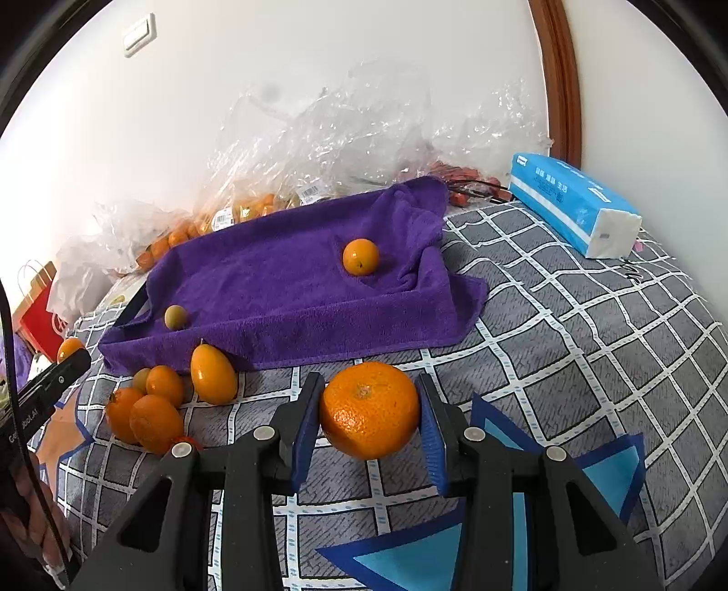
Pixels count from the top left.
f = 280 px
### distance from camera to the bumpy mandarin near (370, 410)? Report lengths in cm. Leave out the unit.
9.1

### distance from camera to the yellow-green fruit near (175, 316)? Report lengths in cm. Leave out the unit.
22.2

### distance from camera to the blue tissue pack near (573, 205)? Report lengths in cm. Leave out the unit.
19.7

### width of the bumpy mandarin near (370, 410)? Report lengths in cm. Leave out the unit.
3.7

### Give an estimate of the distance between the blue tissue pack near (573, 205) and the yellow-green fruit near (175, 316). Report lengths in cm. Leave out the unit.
39.0

